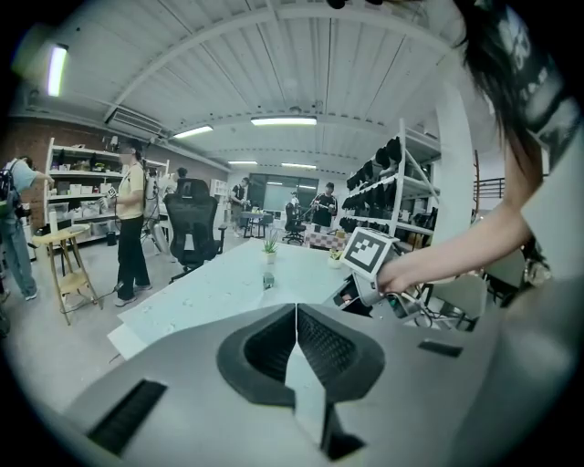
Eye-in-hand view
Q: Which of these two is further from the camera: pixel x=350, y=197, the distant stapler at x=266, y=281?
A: pixel x=350, y=197
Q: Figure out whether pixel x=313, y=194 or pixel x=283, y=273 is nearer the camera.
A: pixel x=283, y=273
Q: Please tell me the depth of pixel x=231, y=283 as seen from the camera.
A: 0.36 m
